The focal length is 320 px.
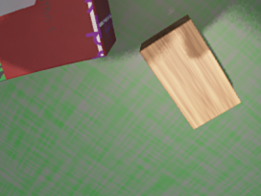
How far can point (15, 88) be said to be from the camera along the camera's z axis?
0.658 feet

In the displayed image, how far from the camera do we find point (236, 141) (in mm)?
201

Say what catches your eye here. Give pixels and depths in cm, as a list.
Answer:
- block (189, 72): 16.5 cm
- box (56, 12): 14.2 cm

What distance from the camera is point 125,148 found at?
0.21 metres

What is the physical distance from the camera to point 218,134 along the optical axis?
0.658 ft

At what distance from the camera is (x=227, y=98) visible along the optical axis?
16.9cm
